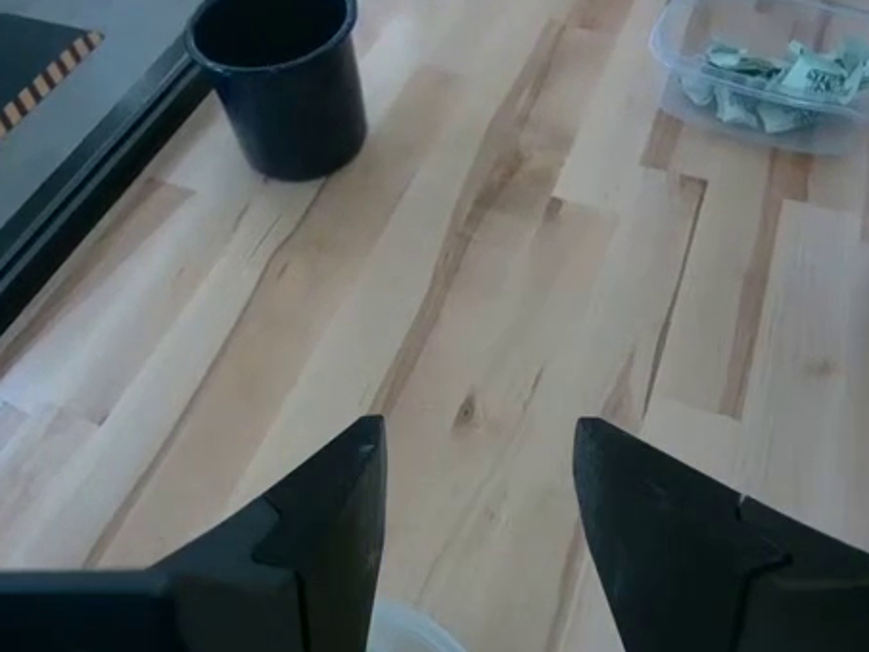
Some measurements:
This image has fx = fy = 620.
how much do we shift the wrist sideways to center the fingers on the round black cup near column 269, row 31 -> 11.4 centimeters left
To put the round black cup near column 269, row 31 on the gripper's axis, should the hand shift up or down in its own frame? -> up
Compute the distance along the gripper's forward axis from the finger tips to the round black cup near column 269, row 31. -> 35.5 centimeters
